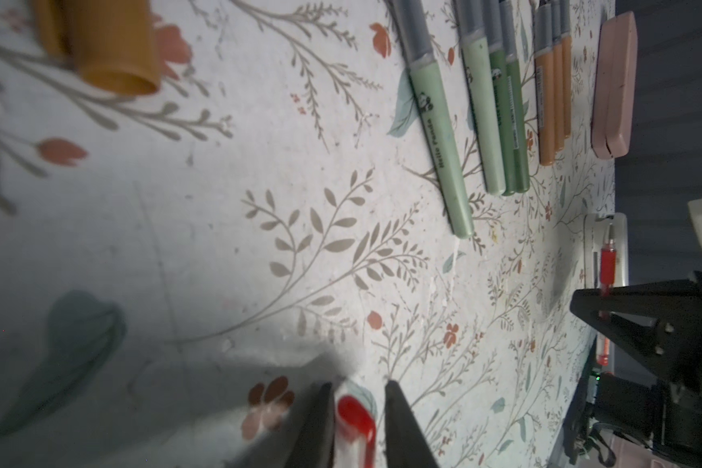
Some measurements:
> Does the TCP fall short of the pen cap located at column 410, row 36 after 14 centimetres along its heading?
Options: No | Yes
No
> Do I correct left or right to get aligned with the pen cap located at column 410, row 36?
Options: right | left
right
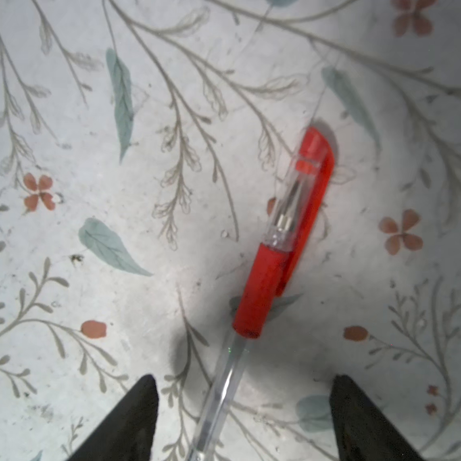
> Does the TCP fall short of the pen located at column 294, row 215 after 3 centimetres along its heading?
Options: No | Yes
No
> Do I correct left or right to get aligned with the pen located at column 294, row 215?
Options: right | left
right
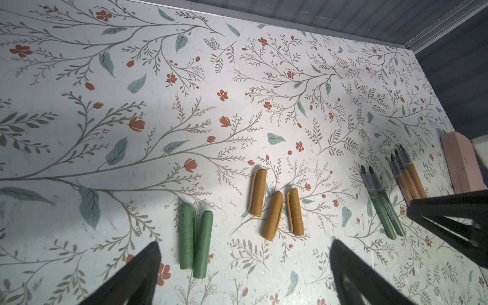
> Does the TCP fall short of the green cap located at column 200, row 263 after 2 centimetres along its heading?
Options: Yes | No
Yes
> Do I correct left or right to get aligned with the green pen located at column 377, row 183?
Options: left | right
right
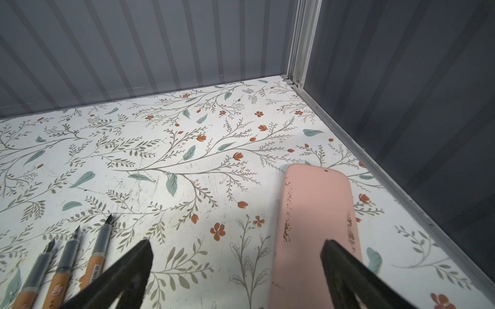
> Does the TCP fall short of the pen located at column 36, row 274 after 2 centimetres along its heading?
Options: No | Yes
Yes
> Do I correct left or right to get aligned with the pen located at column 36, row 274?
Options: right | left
left
